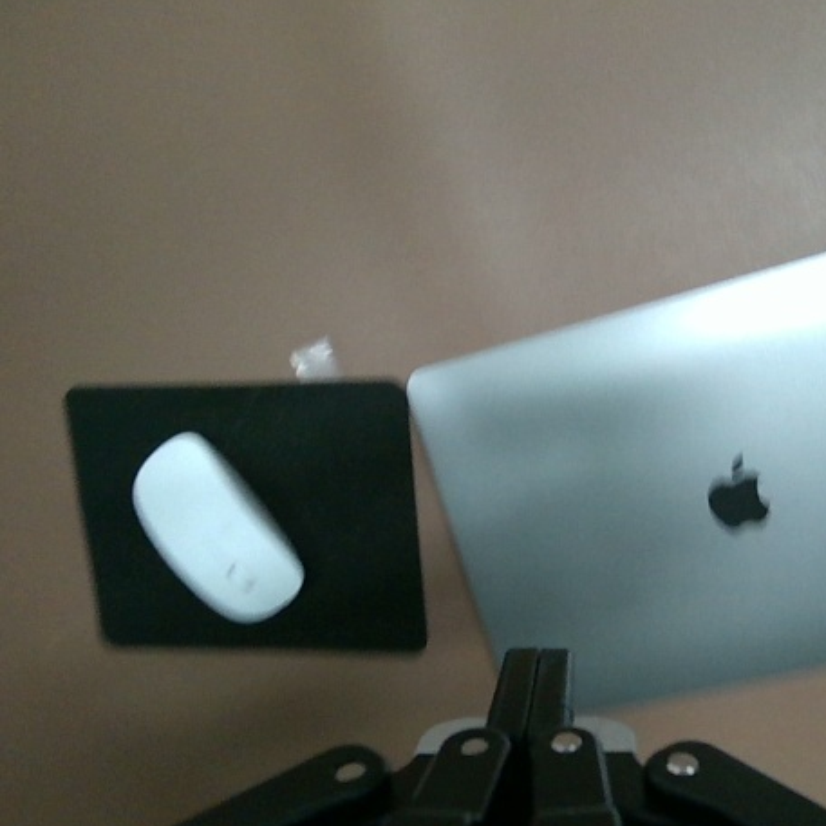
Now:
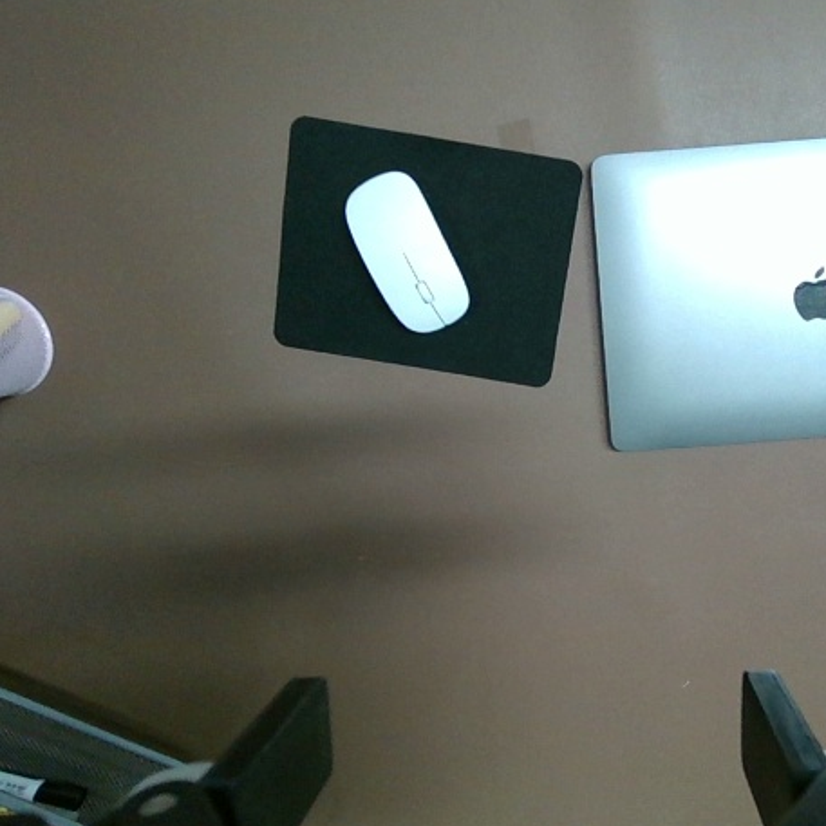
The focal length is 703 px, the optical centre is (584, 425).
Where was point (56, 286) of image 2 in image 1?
out of view
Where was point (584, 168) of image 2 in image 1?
[403, 386]
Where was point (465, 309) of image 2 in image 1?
[299, 585]
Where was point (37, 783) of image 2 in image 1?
out of view
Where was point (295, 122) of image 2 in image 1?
[68, 393]
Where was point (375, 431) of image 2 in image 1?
[238, 728]
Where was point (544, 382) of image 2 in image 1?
[422, 642]
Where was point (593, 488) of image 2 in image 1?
hidden
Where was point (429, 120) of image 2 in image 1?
[211, 363]
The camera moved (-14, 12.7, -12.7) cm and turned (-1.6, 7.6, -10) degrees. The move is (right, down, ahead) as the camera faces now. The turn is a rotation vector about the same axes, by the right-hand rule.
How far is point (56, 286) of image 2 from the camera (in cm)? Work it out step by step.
Match in image 1: out of view, so can't triangulate
Estimated depth ~ 50.5 cm
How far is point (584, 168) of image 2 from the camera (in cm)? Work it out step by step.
Match in image 1: (403, 386)
Lens distortion: small
With the camera's turn undone = (403, 386) rotated by (1.6, -7.6, 10) degrees = (311, 324)
Shift in x = 311 - 584 = -273 px
Pixels from centre = 311 - 584 = -273 px
Depth = (focal length * move right - pixels from centre * move ahead) / shift = (703 * (-14) - (-273) * (-12.7)) / (-273) = (-9842 - 3467.1) / (-273) = -13309.1 / (-273) = 48.8 cm
